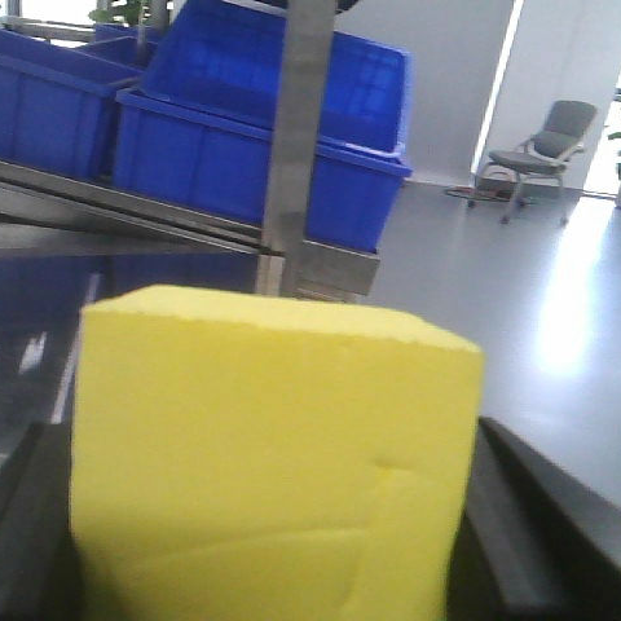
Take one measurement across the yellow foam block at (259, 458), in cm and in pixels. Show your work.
True size ≈ 5.2 cm
Endpoints: (71, 450), (470, 468)
Apparent size = √((470 − 71)² + (468 − 450)²) = 399 px
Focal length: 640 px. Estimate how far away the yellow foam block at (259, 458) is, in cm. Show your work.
Depth = focal length × true size ÷ apparent size = 640 × 5.2 ÷ 399 = 8.3 cm
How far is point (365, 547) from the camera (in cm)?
8.3
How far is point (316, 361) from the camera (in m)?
0.078
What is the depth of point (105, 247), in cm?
97.0
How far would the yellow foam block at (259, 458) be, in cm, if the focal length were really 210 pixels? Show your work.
Depth = focal length × true size ÷ apparent size = 210 × 5.2 ÷ 399 = 2.7 cm
